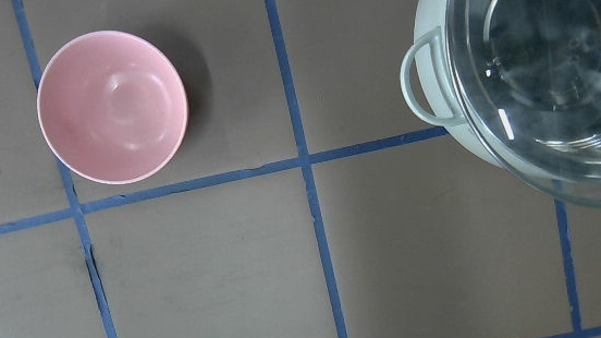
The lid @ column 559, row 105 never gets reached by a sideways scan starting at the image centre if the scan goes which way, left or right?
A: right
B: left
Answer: B
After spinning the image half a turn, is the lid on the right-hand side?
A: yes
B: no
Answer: B
